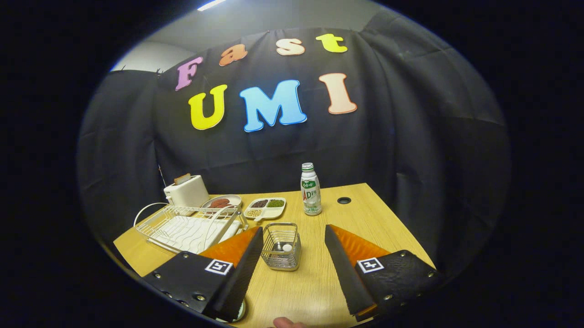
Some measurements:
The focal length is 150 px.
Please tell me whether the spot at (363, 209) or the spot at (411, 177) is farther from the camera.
the spot at (411, 177)
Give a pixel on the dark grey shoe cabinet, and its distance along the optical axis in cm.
not found
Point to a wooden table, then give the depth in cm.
(365, 214), 41.6 centimetres
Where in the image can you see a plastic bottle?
(310, 191)
